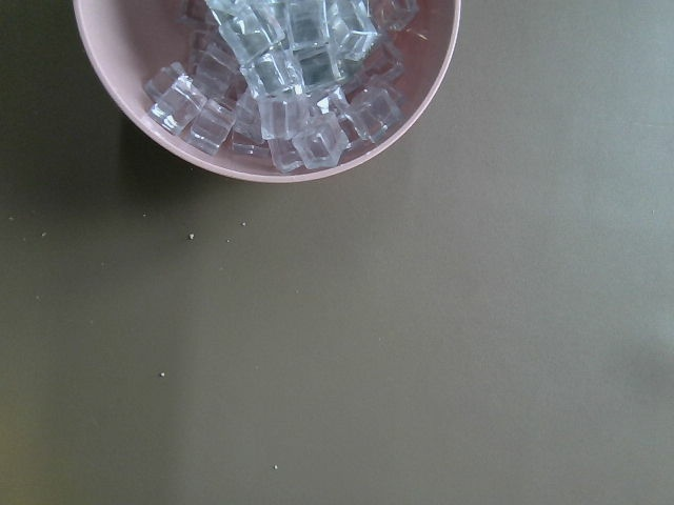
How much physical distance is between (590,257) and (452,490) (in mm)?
209

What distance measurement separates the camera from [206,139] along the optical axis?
0.917 feet

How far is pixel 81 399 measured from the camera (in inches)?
13.33

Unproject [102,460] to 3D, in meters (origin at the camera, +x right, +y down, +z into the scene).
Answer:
(-0.166, 0.147, 0.341)

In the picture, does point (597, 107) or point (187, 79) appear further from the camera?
point (597, 107)

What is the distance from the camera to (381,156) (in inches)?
14.05

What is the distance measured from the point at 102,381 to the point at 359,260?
0.655 feet

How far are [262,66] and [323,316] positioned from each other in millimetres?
177

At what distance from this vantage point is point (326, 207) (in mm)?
354

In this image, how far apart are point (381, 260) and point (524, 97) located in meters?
0.164

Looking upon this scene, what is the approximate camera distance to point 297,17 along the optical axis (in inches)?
10.11

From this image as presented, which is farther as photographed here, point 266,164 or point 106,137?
point 106,137

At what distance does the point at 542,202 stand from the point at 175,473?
337 millimetres

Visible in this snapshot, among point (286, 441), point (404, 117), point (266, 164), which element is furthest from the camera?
point (286, 441)

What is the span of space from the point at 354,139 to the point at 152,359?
0.209 meters

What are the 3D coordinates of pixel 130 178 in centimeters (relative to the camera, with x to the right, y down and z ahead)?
(-14.4, -5.0, 33.8)

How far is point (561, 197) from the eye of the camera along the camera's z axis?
0.373 metres

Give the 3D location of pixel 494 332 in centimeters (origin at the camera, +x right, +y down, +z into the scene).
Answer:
(11.9, 6.2, 37.0)

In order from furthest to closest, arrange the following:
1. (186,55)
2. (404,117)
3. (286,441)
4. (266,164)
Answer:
(286,441)
(186,55)
(266,164)
(404,117)

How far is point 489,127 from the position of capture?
0.365m

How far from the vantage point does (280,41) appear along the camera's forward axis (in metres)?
0.261

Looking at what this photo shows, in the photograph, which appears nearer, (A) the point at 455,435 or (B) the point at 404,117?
(B) the point at 404,117

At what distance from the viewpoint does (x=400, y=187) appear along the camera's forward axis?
359 millimetres
